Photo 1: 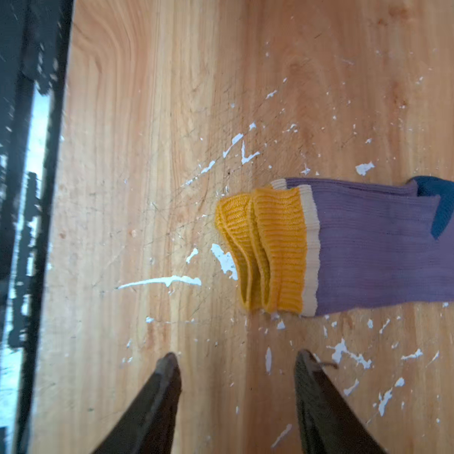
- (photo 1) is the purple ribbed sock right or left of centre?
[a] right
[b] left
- [a]
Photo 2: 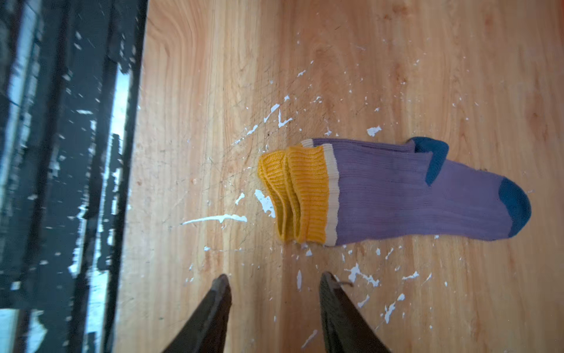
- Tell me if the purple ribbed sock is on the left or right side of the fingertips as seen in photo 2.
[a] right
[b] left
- [a]
